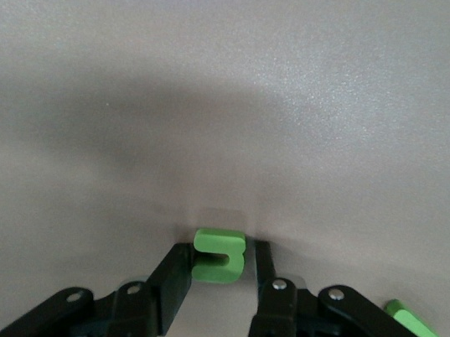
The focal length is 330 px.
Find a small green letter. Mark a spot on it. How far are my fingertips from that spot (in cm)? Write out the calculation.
Where the fingertips would meet: pixel (220, 258), depth: about 16.4 cm
Small green letter: pixel (222, 268), depth: about 14.9 cm
Forward = object depth - fingertip depth = 14.9 - 16.4 = -1.5 cm
Right of the fingertips: about 0.2 cm
Down from the fingertips: about -0.1 cm
Total distance = sqrt(forward^2 + right^2 + down^2) = sqrt((-1.5)^2 + 0.2^2 + (-0.1)^2) = 1.5 cm
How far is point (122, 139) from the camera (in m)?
0.145
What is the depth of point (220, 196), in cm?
15.0
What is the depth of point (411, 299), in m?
0.162
